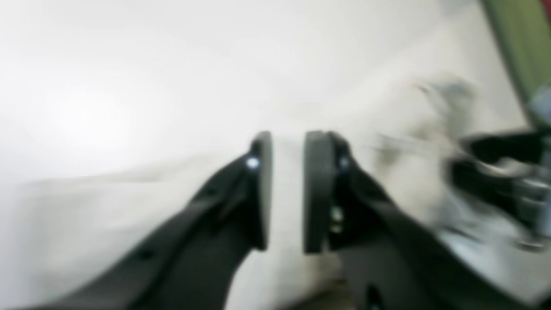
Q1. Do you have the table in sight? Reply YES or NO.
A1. YES.

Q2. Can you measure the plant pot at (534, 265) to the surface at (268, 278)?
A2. Not visible.

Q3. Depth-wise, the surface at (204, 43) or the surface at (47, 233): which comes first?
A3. The surface at (47, 233).

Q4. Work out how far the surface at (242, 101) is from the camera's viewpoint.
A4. Around 10.3 inches.

